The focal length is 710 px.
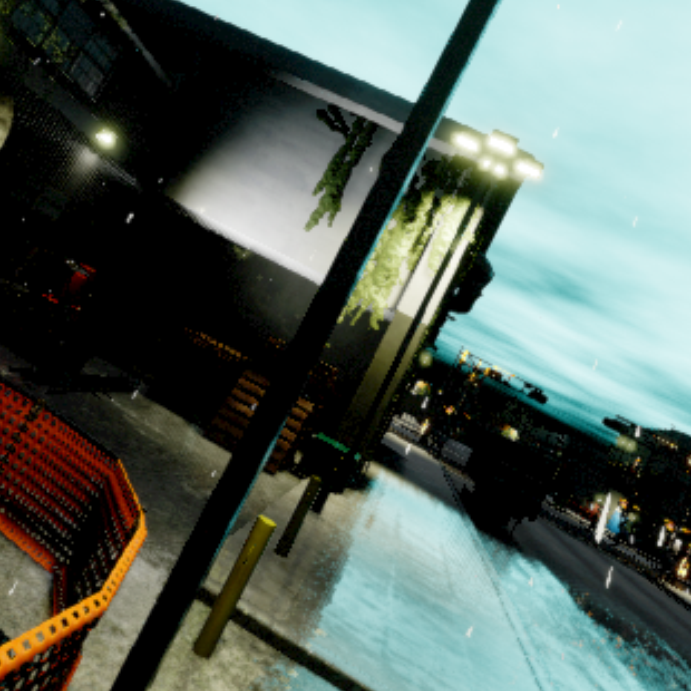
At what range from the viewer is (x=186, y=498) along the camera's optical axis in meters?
12.1

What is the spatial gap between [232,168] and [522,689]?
626 inches

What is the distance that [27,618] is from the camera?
642 centimetres

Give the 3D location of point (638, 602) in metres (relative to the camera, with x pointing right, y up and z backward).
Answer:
(12.80, -10.78, -33.96)

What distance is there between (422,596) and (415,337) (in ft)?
27.3

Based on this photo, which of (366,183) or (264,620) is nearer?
(264,620)

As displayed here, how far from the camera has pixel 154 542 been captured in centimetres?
955

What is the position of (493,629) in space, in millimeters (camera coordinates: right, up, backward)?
(2644, -4877, -13941)

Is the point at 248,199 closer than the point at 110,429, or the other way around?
the point at 110,429

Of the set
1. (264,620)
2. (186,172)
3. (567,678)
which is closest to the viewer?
(264,620)

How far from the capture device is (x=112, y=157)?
18.8 metres

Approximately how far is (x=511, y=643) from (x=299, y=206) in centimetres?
1293

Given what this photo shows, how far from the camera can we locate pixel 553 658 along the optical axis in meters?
15.6

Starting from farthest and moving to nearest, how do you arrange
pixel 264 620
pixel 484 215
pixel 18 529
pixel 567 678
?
pixel 484 215 > pixel 567 678 > pixel 264 620 > pixel 18 529

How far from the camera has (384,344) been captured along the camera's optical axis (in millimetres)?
20488

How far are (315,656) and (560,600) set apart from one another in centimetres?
1658

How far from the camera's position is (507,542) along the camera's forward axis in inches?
1184

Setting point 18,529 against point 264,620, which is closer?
point 18,529

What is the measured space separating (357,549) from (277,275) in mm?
13124

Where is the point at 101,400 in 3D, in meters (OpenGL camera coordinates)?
(-5.20, -1.03, -15.63)

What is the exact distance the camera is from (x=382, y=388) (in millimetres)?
18491

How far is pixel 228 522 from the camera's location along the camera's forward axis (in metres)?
4.47

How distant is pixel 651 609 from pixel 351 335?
781 inches
